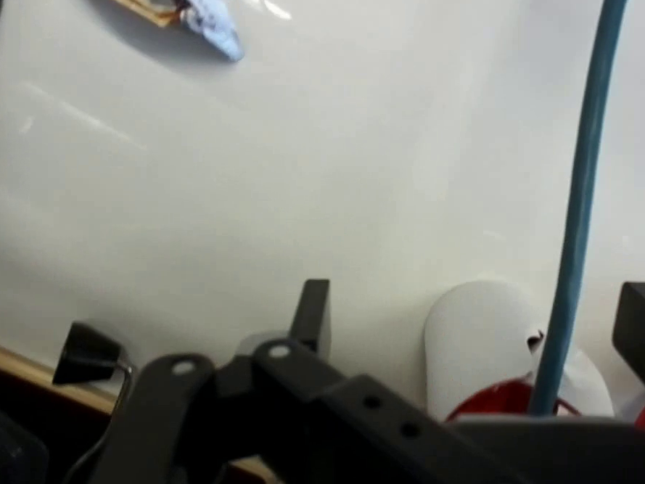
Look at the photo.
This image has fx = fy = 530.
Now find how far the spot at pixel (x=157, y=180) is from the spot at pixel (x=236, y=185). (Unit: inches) 1.7 inches
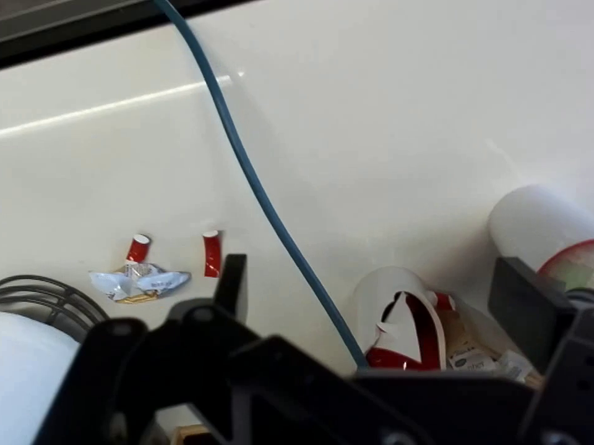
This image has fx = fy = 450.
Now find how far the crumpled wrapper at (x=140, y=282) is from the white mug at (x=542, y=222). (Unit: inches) 14.5 inches
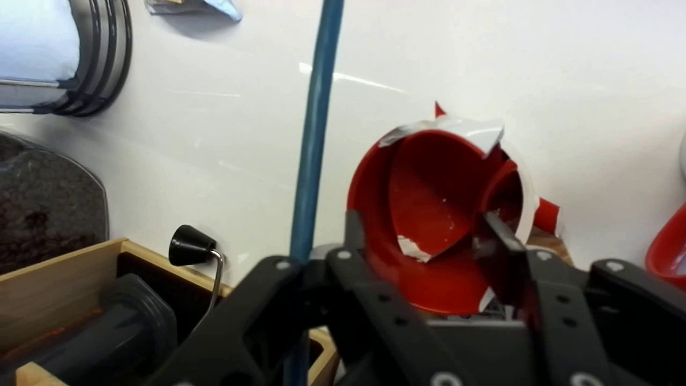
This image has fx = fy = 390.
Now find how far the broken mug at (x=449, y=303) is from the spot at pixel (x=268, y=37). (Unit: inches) 9.4 inches
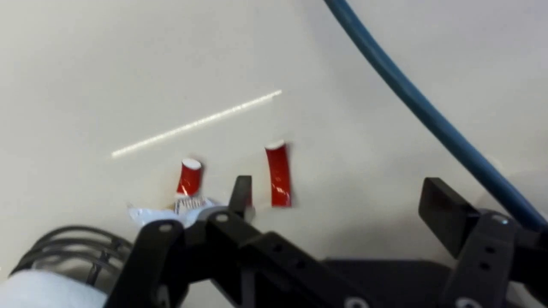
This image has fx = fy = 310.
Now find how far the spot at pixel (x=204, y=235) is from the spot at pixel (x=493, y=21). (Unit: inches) 8.9 inches
